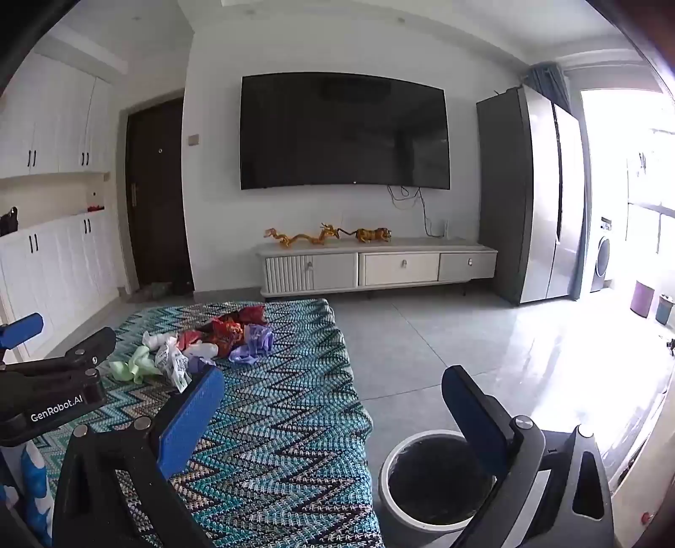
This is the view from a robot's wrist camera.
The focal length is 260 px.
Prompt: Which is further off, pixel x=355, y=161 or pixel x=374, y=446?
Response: pixel x=355, y=161

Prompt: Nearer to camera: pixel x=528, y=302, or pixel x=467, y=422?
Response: pixel x=467, y=422

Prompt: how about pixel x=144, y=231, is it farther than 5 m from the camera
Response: no

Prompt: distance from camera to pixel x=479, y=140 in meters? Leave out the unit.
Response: 1.75

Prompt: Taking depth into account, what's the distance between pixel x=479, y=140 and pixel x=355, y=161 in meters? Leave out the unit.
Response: 1.23

